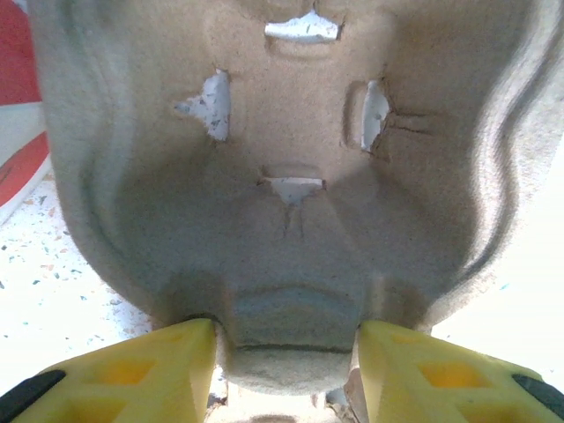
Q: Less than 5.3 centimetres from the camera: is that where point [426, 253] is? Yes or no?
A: no
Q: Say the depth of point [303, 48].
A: Its depth is about 10.2 centimetres.
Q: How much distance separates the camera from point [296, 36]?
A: 10.1 centimetres or so.
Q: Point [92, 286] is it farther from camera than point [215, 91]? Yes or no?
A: yes
